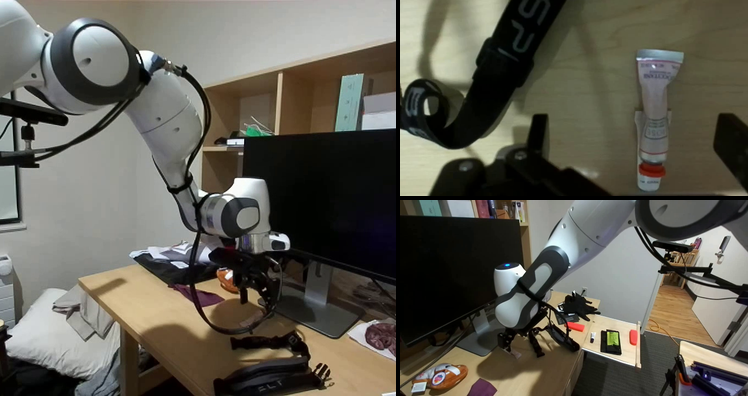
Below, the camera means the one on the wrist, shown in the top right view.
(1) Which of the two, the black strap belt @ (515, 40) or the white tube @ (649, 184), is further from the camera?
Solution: the white tube
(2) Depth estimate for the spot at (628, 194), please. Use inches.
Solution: about 9.6 inches
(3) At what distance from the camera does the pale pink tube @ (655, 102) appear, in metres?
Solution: about 0.196 metres
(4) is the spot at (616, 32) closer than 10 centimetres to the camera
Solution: no
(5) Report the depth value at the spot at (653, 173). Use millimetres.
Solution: about 203 millimetres
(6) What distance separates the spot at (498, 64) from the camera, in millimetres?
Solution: about 184 millimetres
